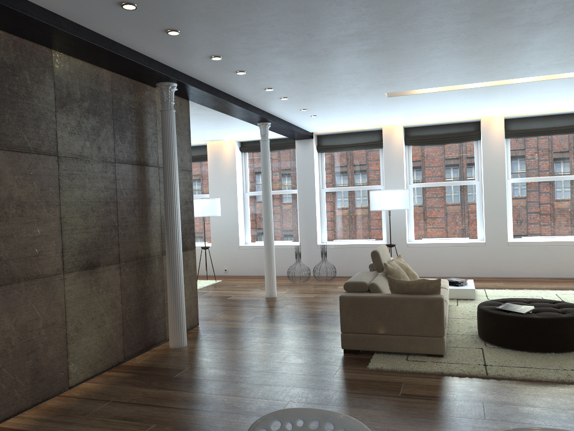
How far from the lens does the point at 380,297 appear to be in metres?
4.84

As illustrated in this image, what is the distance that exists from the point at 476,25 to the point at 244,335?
4050 mm

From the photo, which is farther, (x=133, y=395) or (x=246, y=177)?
(x=246, y=177)

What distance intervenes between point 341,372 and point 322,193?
6.55 meters

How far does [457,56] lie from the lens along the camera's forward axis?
5.21 metres

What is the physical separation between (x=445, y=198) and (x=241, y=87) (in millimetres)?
5423

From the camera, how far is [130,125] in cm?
520

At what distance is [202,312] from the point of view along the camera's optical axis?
7.26 m

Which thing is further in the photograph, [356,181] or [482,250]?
[356,181]

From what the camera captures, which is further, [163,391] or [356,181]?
[356,181]

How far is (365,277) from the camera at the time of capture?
17.6ft

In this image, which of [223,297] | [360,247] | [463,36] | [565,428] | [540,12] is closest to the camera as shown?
[565,428]

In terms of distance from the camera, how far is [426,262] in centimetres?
974

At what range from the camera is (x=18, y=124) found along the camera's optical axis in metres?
3.87

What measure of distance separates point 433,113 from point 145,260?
5.59 meters

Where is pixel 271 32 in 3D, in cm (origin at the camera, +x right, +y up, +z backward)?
(-13, 157, -427)

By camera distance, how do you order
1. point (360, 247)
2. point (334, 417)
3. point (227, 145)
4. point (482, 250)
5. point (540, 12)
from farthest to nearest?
point (227, 145) > point (360, 247) > point (482, 250) > point (540, 12) > point (334, 417)

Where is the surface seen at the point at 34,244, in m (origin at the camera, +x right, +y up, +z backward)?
(-2.02, -0.23, -3.97)

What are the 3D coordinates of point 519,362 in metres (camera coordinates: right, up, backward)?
(2.08, -1.32, -4.44)

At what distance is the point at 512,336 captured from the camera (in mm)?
4800

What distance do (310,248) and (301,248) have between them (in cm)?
21

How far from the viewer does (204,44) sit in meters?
4.50

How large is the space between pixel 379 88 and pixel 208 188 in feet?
19.8
